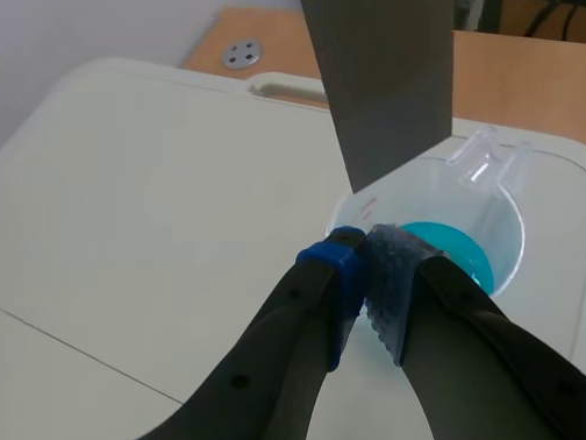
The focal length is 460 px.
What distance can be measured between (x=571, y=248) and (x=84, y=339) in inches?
13.33

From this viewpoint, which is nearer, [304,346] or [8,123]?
[304,346]

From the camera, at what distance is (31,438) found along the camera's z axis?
30.6cm

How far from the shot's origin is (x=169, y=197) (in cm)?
38.7

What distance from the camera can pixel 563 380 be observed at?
0.065 meters

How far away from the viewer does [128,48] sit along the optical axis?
0.751m

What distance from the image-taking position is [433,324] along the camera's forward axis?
0.307 feet

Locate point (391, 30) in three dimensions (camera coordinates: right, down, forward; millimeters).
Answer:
(27, -52, 126)

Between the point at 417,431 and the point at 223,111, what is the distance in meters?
0.309

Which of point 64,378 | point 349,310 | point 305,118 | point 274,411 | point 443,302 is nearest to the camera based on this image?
point 274,411

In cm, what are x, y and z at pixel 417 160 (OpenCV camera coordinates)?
(6.8, -3.3, 24.6)

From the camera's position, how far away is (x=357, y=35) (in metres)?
0.123

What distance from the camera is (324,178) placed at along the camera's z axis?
35.7 centimetres

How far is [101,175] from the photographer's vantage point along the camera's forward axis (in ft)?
1.380

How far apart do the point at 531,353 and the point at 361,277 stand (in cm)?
5.5

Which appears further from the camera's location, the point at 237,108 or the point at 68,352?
the point at 237,108

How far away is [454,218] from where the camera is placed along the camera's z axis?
271 millimetres

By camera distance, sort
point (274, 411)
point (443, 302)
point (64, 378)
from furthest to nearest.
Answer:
point (64, 378) → point (443, 302) → point (274, 411)

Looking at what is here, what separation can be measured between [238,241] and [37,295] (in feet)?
0.542

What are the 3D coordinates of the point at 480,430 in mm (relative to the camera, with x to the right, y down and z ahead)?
(33, 37, 76)

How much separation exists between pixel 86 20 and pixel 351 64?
0.677 metres

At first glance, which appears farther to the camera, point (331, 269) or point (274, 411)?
point (331, 269)

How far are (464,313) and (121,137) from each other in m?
0.416
